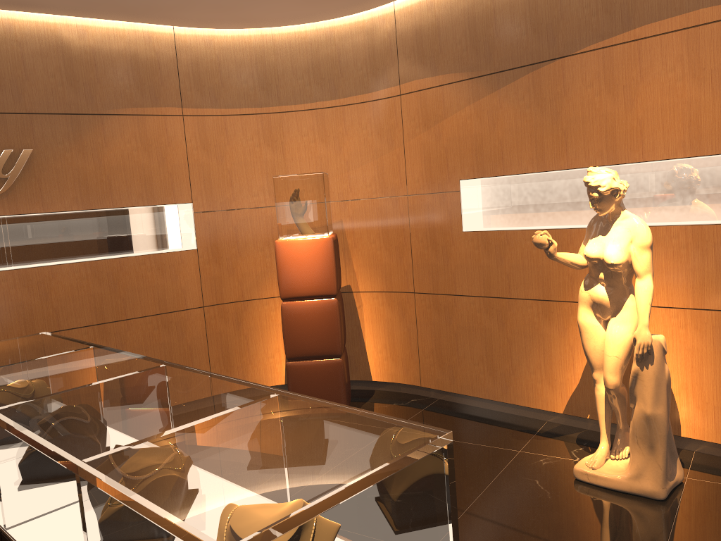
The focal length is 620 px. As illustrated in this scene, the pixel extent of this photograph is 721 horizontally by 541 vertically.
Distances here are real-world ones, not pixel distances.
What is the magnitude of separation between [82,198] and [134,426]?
3830 millimetres

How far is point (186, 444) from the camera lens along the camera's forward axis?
1.44 m

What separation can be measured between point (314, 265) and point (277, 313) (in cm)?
107

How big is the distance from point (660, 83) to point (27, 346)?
3751 mm

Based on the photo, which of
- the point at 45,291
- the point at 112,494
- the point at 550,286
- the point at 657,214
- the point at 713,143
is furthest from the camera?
the point at 45,291

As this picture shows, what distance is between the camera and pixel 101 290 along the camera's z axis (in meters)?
5.03

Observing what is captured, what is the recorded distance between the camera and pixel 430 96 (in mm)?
4976

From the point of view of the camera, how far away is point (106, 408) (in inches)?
69.2

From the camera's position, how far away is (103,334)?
506 centimetres

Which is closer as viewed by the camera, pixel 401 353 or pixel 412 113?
pixel 412 113

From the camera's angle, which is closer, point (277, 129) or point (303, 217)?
point (303, 217)

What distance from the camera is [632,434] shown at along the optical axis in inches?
138

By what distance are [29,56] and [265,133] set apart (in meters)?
1.92

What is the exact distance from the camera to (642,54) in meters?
3.83

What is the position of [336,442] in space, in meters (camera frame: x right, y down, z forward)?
(-0.05, 0.38, 1.38)

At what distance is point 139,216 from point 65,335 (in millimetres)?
1109

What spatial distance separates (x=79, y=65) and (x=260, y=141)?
61.3 inches

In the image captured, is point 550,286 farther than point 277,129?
No

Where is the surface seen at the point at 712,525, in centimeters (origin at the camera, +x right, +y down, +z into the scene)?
(176, 128, 313)

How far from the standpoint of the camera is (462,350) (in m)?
5.09

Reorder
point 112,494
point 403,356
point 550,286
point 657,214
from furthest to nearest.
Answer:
point 403,356
point 550,286
point 657,214
point 112,494

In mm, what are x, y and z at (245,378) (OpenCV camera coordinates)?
(-1061, 996, 5757)

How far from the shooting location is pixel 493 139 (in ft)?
15.2
